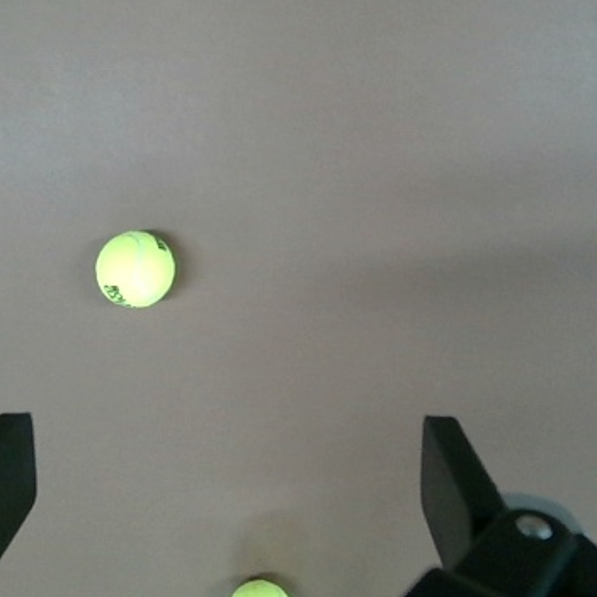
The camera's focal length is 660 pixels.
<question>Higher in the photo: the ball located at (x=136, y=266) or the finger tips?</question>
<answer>The ball located at (x=136, y=266)</answer>
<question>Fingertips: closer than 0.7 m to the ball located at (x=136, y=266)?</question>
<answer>Yes</answer>
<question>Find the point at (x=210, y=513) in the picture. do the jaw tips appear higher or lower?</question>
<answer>Higher</answer>
